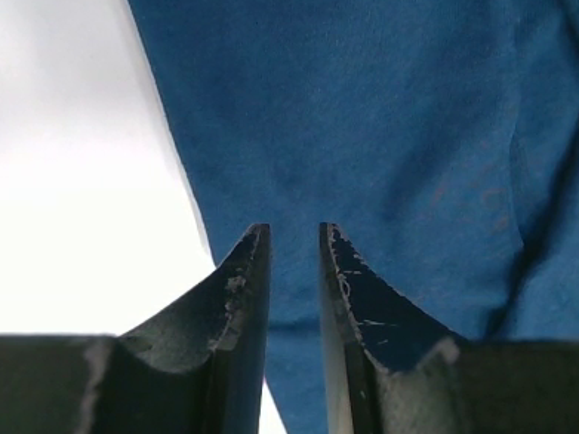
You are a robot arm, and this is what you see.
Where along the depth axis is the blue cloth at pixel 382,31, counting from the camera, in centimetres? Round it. The depth is 18cm.
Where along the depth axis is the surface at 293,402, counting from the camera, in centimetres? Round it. The depth is 25cm.
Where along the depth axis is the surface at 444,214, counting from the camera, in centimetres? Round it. The depth is 22cm.
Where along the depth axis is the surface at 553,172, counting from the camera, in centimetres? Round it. The depth is 22cm.
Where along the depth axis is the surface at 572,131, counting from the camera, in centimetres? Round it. The depth is 22cm.
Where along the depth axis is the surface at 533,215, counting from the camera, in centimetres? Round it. The depth is 23cm.
